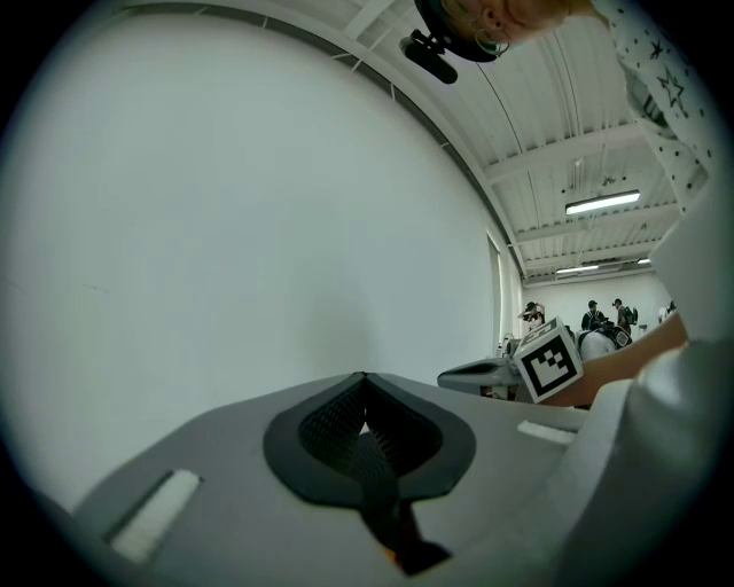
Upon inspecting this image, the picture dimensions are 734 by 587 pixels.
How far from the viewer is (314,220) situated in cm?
49.4

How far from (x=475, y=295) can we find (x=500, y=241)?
2249mm

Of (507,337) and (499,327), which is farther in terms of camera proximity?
(499,327)

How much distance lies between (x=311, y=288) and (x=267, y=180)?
344mm

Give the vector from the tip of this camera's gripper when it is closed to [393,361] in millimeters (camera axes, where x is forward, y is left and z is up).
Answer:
(525, -91, -219)

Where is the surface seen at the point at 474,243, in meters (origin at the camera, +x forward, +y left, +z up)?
(1.401, -0.963, 0.434)

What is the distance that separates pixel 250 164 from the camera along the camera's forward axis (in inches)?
14.74

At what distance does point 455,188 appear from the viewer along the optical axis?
1329 mm

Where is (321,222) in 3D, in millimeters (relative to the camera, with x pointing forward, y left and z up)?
(509, 145, 213)

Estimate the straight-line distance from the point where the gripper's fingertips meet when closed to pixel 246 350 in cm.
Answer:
38.8

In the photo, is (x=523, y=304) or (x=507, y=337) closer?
(x=507, y=337)

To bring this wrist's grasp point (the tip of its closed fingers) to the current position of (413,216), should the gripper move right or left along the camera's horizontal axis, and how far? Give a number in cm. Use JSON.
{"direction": "right", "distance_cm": 22.2}

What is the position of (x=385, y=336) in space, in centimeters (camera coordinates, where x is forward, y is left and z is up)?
(62.3, -6.5, -16.7)

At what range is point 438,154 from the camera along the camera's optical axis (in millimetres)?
1231

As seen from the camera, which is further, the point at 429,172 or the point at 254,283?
the point at 429,172

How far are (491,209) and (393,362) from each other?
2740 mm

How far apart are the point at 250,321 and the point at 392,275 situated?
510mm

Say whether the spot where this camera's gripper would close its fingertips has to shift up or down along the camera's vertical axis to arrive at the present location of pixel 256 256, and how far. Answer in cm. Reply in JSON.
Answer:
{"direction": "up", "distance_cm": 14.1}

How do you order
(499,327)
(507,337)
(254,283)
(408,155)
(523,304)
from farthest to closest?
(523,304), (499,327), (507,337), (408,155), (254,283)

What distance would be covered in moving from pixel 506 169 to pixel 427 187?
1.40 meters

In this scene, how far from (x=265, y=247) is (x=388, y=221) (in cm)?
49.4

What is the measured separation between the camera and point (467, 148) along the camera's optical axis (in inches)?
48.27

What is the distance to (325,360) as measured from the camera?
47.0 cm

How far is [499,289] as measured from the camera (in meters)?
2.67

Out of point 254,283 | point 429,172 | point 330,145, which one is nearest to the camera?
point 254,283

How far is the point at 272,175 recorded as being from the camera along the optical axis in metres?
0.42

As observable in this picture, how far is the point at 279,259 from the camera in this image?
0.42 m
